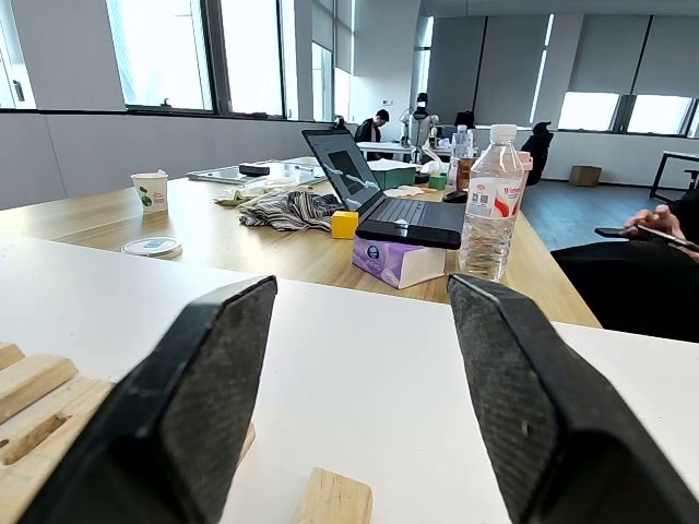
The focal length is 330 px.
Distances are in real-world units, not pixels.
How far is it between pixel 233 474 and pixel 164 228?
0.724m

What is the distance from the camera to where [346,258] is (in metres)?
0.582

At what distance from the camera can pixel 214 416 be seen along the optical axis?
2.55 inches

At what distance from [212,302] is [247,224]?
694 millimetres

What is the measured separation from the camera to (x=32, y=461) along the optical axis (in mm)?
178

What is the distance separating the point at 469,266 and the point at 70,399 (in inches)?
17.66

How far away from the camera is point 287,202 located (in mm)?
776

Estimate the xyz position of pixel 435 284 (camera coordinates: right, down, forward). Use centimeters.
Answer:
(12.0, 1.5, 50.0)

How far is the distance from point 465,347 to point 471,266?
411 mm

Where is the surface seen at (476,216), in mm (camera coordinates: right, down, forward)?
(165, -79, 452)

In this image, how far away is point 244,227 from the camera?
28.29 inches

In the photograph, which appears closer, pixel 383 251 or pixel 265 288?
pixel 265 288

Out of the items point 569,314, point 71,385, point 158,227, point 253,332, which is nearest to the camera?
point 253,332

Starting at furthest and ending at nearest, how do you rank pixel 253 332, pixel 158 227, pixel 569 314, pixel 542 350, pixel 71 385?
1. pixel 158 227
2. pixel 569 314
3. pixel 71 385
4. pixel 253 332
5. pixel 542 350

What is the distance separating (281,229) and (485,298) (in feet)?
2.200

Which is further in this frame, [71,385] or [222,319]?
[71,385]

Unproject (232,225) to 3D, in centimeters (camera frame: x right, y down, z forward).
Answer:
(-27.0, -10.7, 72.3)

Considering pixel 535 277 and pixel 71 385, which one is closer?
pixel 71 385

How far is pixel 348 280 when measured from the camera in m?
0.508

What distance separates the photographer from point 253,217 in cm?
73.5

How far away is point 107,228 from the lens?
668 mm

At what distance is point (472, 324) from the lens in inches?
3.29
